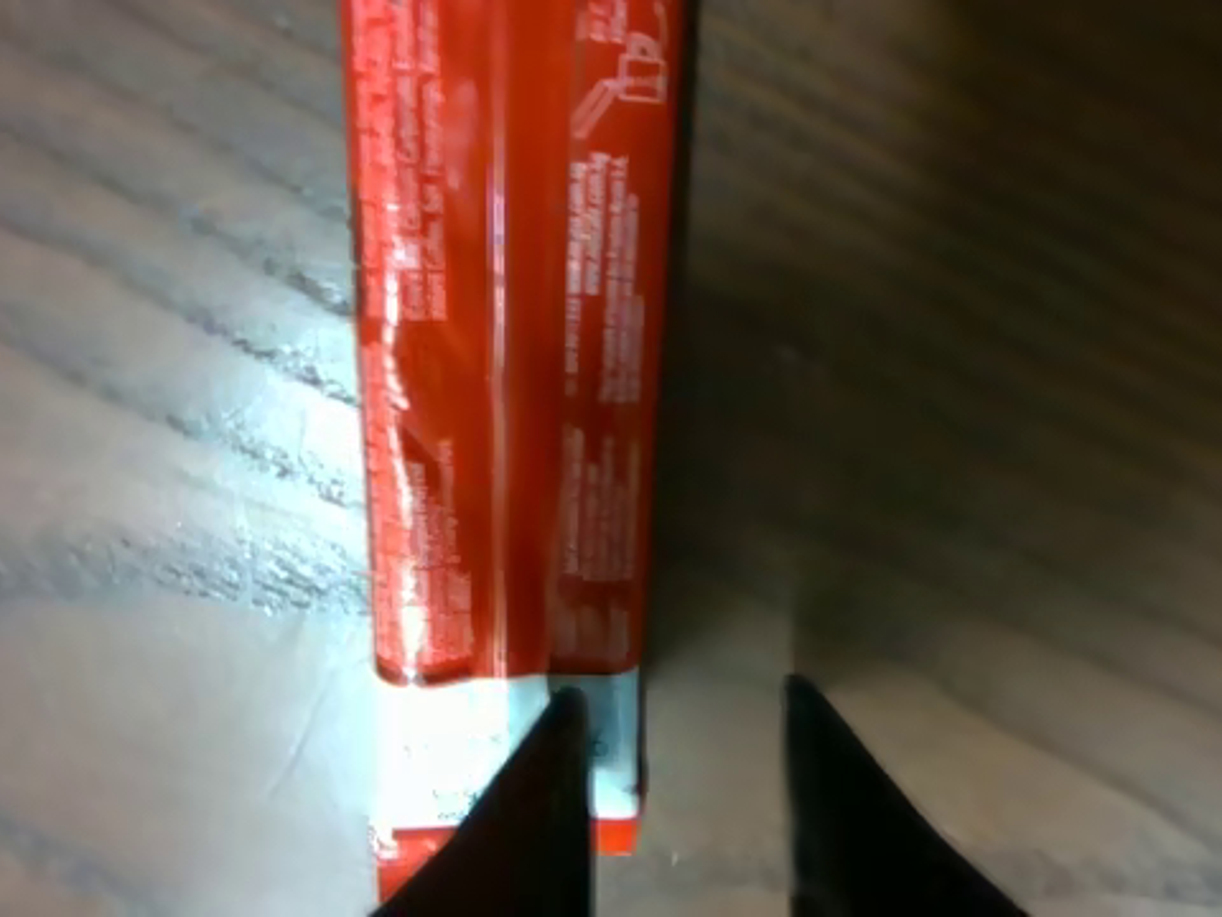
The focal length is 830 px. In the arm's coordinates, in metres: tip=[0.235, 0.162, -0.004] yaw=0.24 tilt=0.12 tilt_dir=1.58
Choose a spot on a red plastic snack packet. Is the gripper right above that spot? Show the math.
Red plastic snack packet: at (510, 90)
Where the gripper would land: (661, 712)
Gap right in the picture ≈ -0.013 m
Gap up in the picture ≈ 0.071 m
Picture right, in the arm's axes = (cos(yaw), sin(yaw)) = (cos(0.24), sin(0.24)) = (0.971, 0.238)
Picture up, in the arm's axes = (-sin(yaw), cos(yaw)) = (-0.238, 0.971)
Move = gap right × picture right + gap up × picture up = -0.013 × (0.971, 0.238) + 0.071 × (-0.238, 0.971) = (-0.030, 0.066) m
Goal = tip + move = (0.235, 0.162) + (-0.030, 0.066) = (0.205, 0.228) m
Distance to move = √((-0.030)² + 0.066²) = 0.072 m
Lined up (within 0.02 m)? 0.072 ≥ 0.02, so no
